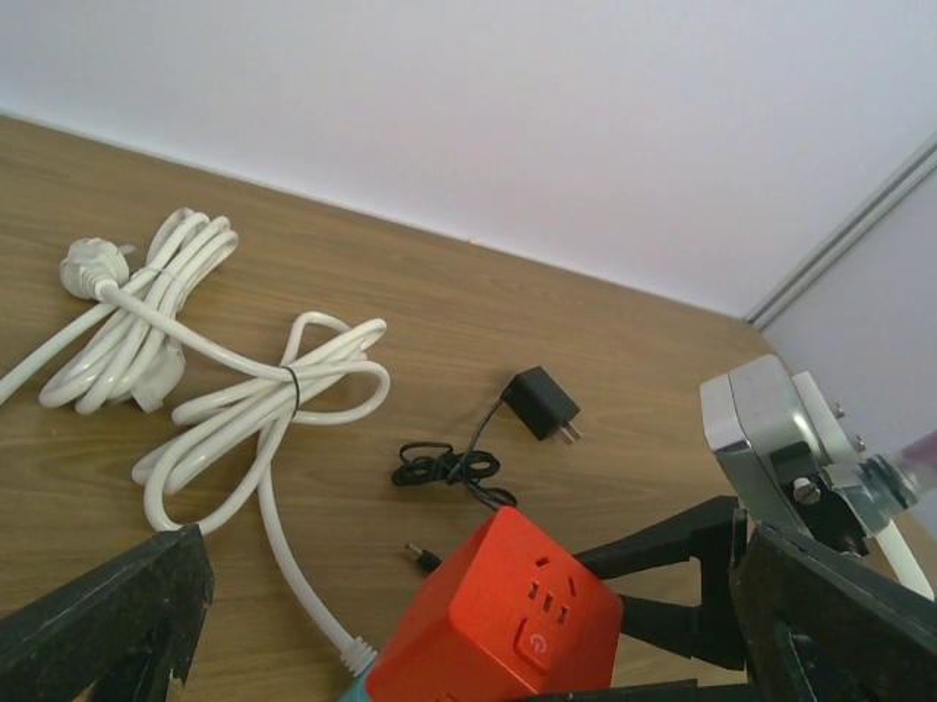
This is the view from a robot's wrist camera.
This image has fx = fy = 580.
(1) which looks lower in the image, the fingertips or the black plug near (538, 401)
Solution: the fingertips
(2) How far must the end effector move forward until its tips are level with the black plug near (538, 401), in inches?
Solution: roughly 11.8 inches
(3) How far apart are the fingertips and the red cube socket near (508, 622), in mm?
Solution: roughly 96 millimetres
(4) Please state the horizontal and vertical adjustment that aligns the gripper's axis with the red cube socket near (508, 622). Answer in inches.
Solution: right: 0.5 inches and down: 3.1 inches
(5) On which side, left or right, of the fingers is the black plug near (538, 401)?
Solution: right
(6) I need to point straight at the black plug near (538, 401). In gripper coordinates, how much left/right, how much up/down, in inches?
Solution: right: 2.0 inches and down: 5.5 inches
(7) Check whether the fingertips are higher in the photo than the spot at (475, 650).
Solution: yes
